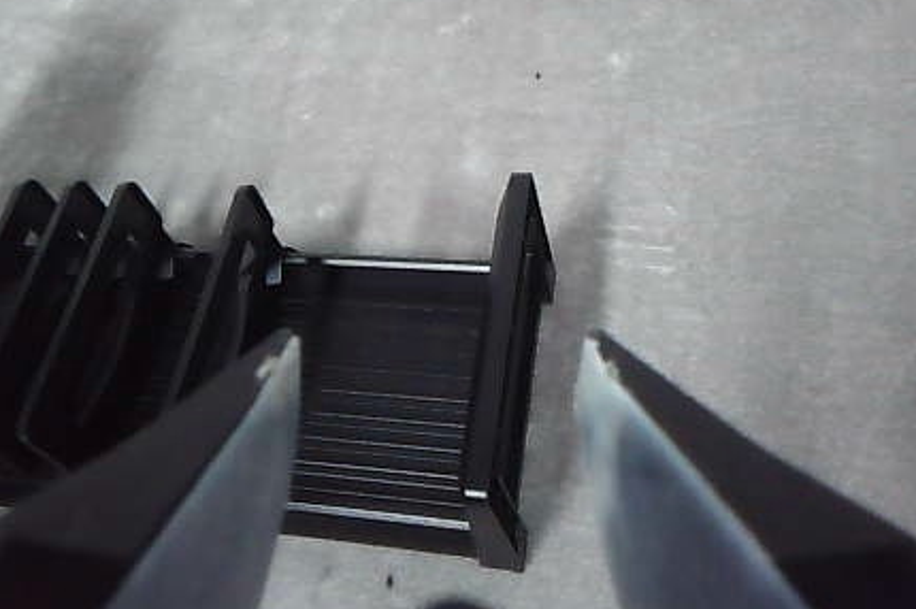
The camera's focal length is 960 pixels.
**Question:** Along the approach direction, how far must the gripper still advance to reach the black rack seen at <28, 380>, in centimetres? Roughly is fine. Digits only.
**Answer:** 19

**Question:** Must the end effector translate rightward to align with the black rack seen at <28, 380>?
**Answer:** no

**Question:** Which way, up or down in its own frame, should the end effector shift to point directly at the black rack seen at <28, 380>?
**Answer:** down

